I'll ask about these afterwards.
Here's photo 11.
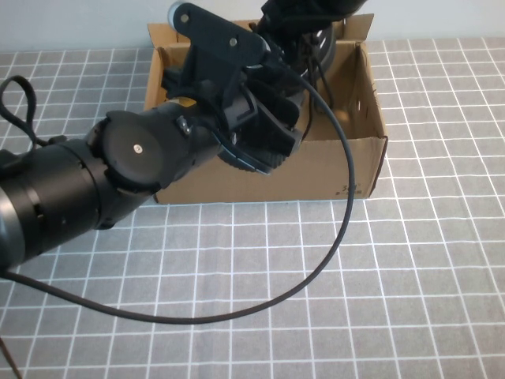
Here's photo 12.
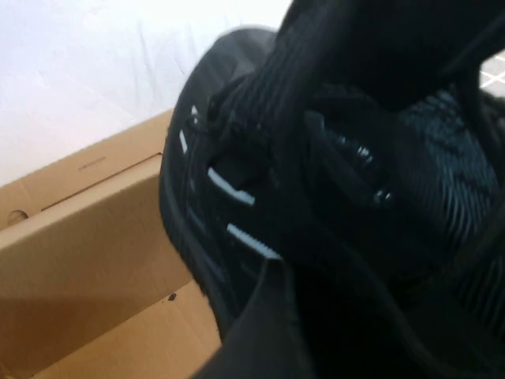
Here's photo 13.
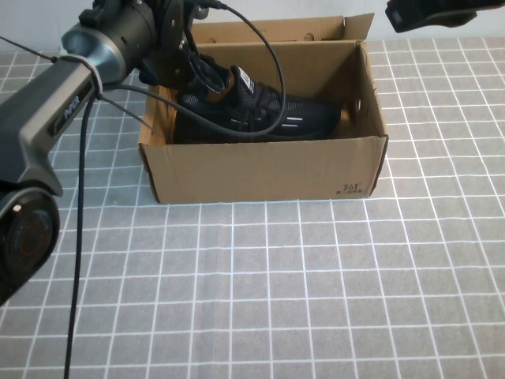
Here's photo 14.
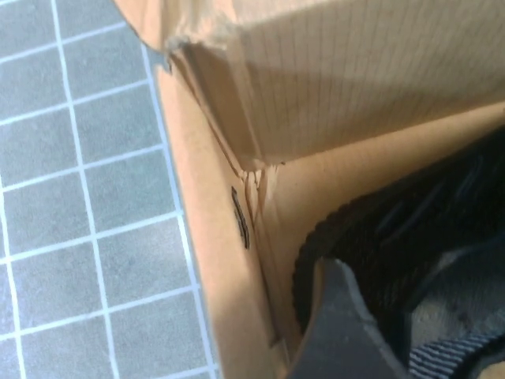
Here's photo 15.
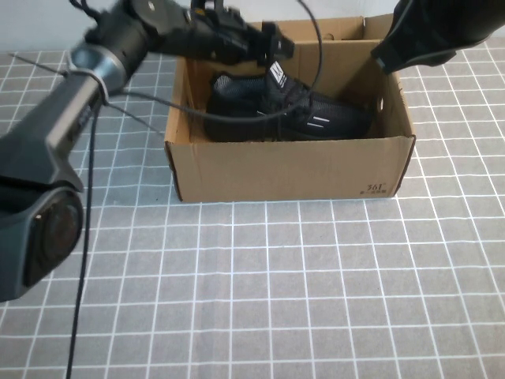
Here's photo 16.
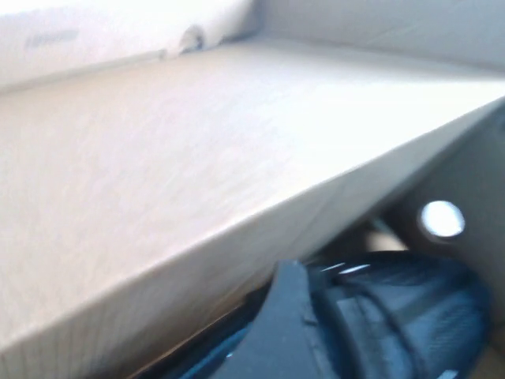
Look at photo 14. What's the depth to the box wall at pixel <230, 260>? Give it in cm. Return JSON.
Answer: {"result_cm": 12.3}
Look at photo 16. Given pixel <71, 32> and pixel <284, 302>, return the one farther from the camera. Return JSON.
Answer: {"result": "pixel <71, 32>"}
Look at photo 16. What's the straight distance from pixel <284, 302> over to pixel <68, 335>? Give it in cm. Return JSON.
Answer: {"result_cm": 7.9}
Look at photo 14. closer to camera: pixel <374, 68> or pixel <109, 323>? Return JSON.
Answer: {"result": "pixel <374, 68>"}
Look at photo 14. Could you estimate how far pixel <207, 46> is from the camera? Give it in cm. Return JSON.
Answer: {"result_cm": 13.7}
